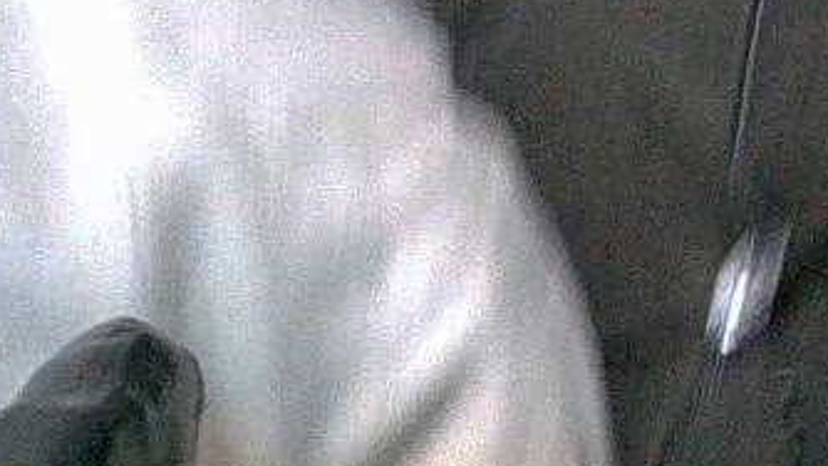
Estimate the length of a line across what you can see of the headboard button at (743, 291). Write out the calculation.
True size ≈ 2.6 cm
Edges: (725, 354), (763, 228)
Size in the image = √((763 − 725)² + (354 − 228)²) = 132 px
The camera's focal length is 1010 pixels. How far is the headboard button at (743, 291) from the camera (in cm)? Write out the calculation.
Distance = focal length × true size ÷ size in the image = 1010 × 2.6 ÷ 132 = 19.9 cm
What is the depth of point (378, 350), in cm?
14.9
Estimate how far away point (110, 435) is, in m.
0.076
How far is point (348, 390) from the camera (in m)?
0.143
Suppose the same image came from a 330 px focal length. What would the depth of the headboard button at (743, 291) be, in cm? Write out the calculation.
Distance = focal length × true size ÷ size in the image = 330 × 2.6 ÷ 132 = 6.5 cm
